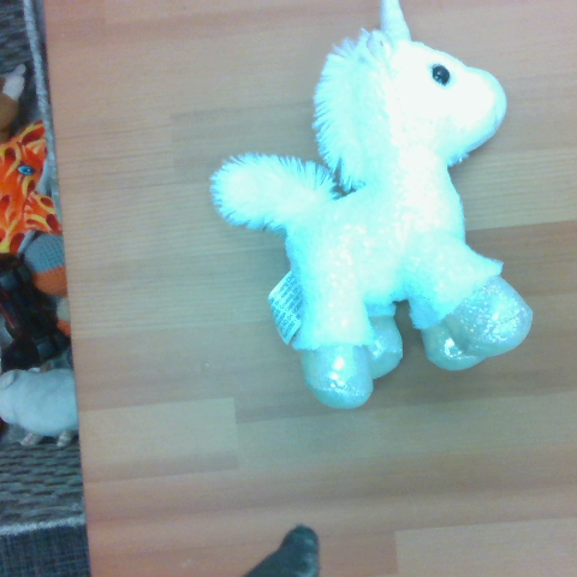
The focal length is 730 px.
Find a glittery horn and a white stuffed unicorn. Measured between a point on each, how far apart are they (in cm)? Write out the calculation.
Glittery horn: at (392, 21), depth ≈ 41.8 cm
White stuffed unicorn: at (403, 111), depth ≈ 38.1 cm
Offset in the image plane ≈ 6.0 cm
Depth offset = 41.8 - 38.1 = 3.7 cm
Distance = sqrt(offset in the image plane^2 + depth offset^2) = sqrt(6.0^2 + 3.7^2) = 7.0 cm
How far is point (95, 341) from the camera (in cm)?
43.6
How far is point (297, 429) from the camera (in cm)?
43.1
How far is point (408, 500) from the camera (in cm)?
42.8
